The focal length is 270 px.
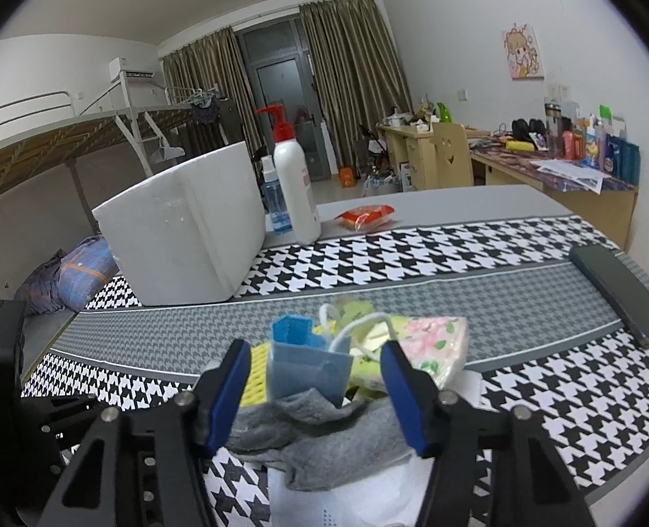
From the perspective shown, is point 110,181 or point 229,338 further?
point 110,181

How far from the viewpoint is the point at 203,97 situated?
2447 millimetres

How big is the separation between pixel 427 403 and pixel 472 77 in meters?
2.209

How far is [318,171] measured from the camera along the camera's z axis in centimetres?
390.8

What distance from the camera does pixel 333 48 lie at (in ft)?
9.240

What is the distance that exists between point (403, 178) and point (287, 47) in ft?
8.782

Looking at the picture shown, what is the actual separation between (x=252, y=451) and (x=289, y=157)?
0.317 metres

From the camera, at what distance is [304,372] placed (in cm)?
11.1

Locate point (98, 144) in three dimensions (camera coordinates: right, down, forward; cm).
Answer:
(-214.8, -119.0, 173.8)

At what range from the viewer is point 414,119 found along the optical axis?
8.120ft

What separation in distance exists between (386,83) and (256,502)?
4003 mm

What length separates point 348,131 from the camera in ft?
11.163

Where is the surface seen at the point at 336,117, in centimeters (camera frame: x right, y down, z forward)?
(18.1, -198.5, 330.5)

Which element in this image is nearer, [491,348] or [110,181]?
[491,348]

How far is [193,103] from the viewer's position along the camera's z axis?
232.3cm

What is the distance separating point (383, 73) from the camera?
2.967 m

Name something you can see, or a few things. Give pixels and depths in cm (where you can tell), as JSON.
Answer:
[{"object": "white foam box", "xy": [181, 234], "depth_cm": 25.7}, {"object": "floral packet", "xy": [436, 343], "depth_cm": 12.8}, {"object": "grey sock", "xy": [314, 434], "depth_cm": 12.4}, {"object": "folded blue mask", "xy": [308, 367], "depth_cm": 11.0}, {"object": "pump bottle", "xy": [294, 182], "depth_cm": 34.3}, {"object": "dark flat case", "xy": [617, 293]}]

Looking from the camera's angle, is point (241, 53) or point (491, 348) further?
point (241, 53)
